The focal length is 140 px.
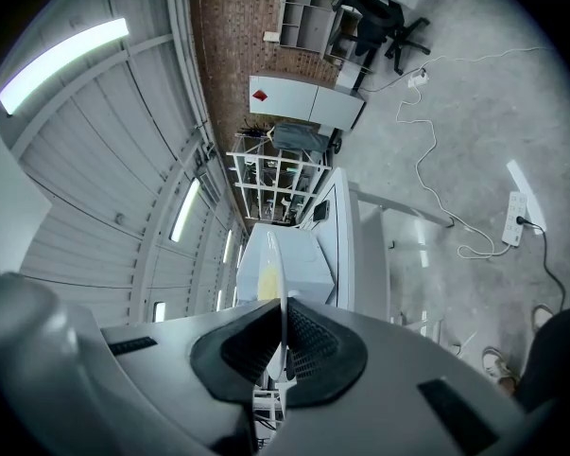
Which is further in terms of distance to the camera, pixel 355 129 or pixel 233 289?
pixel 233 289

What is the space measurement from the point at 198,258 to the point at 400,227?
4.17m

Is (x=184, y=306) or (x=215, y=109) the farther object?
(x=184, y=306)

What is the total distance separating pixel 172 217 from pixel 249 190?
2194mm

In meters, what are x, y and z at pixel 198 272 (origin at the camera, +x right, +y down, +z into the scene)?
(-2.270, 1.175, 3.353)

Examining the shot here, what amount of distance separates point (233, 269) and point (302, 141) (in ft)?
14.21

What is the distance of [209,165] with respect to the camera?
292.4 cm

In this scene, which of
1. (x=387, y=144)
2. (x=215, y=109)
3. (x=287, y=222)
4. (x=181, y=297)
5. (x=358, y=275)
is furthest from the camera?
(x=287, y=222)

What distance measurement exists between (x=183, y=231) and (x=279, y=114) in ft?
9.48

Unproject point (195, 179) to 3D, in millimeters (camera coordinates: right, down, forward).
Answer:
(-1633, -896, 2302)

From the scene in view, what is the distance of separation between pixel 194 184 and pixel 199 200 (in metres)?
1.13

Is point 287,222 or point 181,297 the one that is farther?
point 287,222

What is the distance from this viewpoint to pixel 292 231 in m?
0.55

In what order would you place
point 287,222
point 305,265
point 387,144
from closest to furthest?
point 305,265
point 387,144
point 287,222

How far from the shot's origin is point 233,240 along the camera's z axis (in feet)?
16.03

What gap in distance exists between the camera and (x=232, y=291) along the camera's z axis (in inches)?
177.92

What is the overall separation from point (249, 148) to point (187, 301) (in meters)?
3.98

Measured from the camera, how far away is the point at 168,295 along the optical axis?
224.9 centimetres

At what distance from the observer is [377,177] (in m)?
1.26

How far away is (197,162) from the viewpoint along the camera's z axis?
9.214 feet

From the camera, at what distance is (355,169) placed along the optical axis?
169.2cm

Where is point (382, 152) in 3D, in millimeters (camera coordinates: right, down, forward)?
(970, -757, 1183)

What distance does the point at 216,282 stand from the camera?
14.946ft
